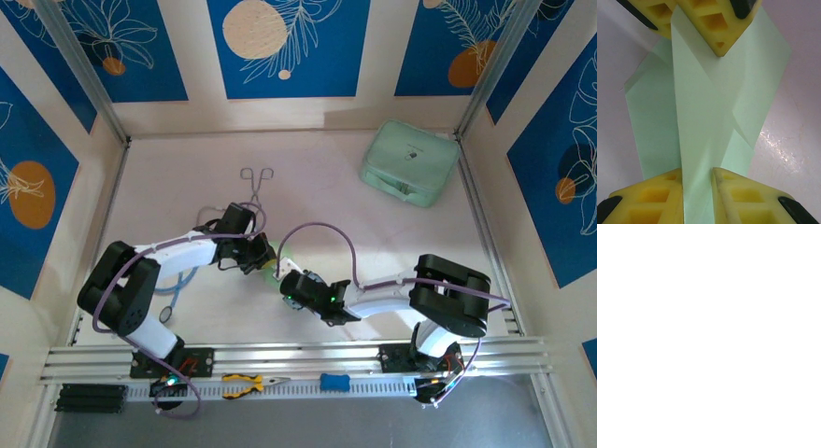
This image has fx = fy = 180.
Would the gripper still be short of the paper at [701, 112] after advancing 1.2 centimetres in the direction it points? Reply YES or NO.
YES
In gripper terms, how much left/right and up/down until the tool tip points at the paper at [701, 112]? Answer in cm.
right by 0.0 centimetres, then up by 2.4 centimetres
